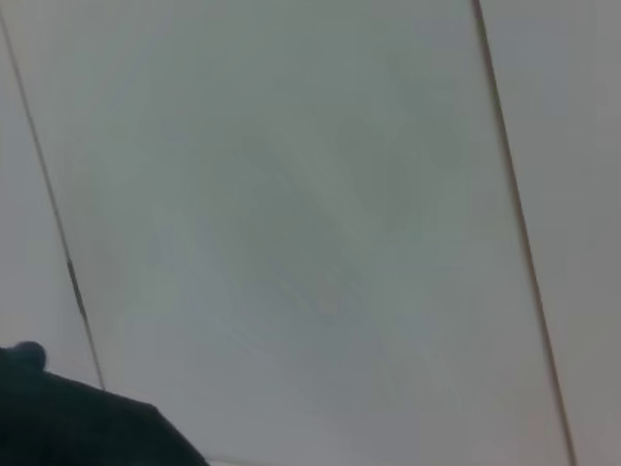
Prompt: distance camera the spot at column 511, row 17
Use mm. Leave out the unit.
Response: 391

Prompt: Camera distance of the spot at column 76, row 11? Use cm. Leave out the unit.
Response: 55.5

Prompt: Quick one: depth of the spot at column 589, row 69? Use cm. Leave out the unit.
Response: 37.8

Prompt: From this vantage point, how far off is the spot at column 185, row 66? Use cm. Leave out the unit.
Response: 51.3

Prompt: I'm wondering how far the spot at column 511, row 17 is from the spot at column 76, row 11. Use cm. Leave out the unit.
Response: 28.2

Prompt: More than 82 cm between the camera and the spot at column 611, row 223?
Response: no

